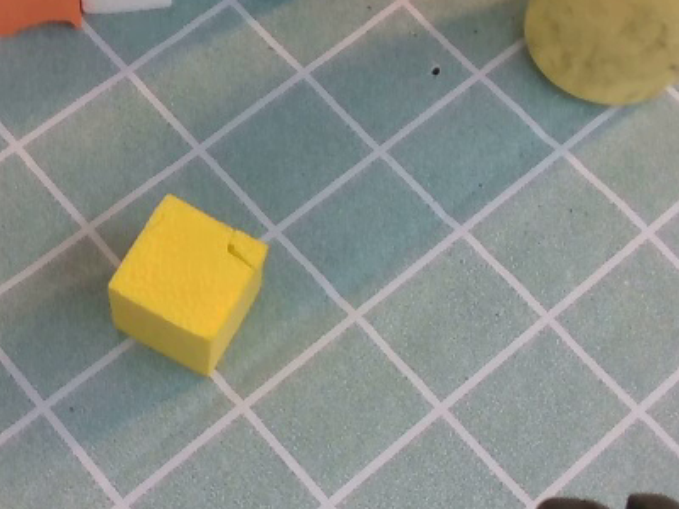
**If crop_x is updated from the yellow cup's center x to the yellow block at (185, 285)'s center x, does the crop move toward the left or right?**
Left

**If you were aiming the camera, would you swing it left or right to put the yellow cup dead centre?**
Right

**Splitting the photo down the middle, which half would be wrong to throw away if the yellow block at (185, 285) is needed, right or left?**
Left

**If you index the photo as a matrix with rows counted from the top, does the yellow block at (185, 285) sit in a later row than the yellow cup?**
Yes

